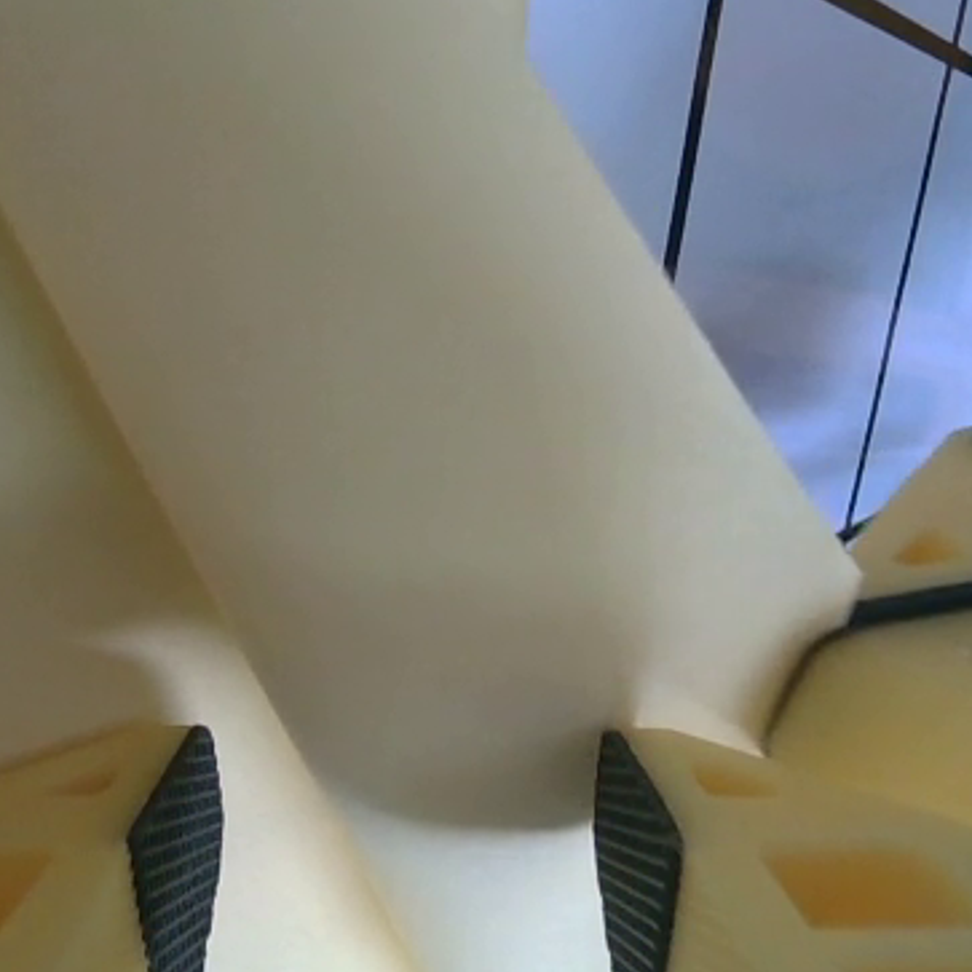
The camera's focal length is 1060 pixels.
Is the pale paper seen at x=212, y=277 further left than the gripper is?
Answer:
Yes.
